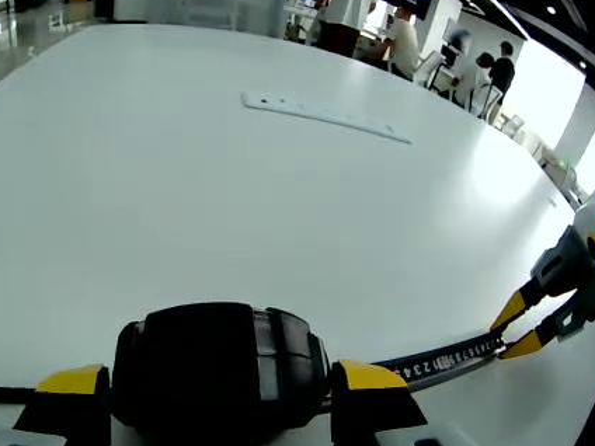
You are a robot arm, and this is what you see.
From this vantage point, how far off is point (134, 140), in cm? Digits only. 24.8
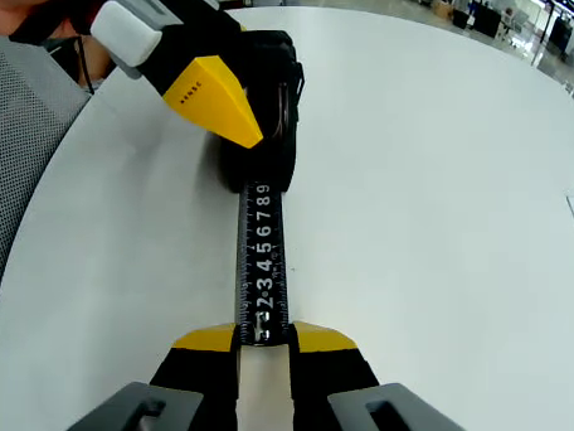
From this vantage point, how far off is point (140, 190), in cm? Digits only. 16.7
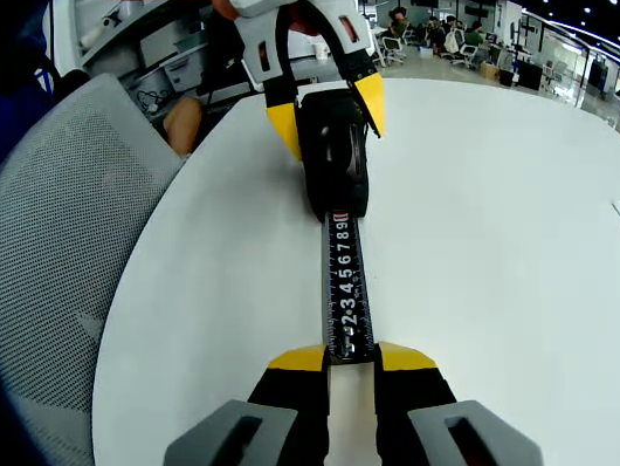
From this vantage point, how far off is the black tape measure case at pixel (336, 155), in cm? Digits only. 15.7
